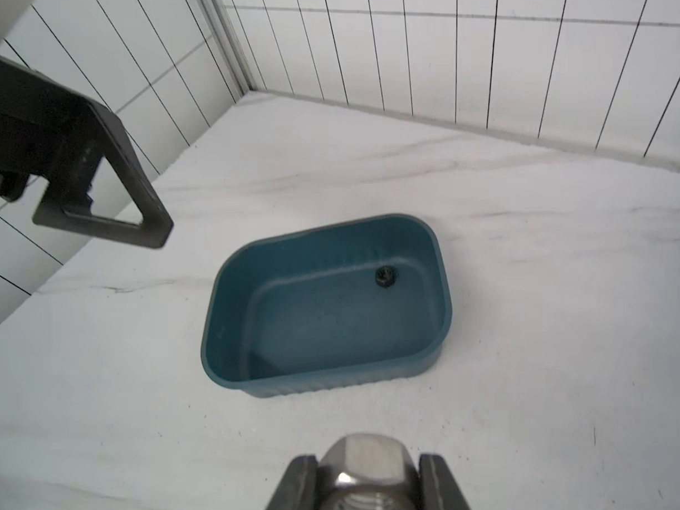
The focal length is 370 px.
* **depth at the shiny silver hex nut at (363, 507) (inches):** 3.5
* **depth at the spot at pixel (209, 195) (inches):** 25.0
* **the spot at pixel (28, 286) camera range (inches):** 24.7
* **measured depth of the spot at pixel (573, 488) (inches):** 11.1
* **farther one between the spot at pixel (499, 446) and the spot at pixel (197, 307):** spot at pixel (197, 307)
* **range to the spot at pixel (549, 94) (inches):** 19.0
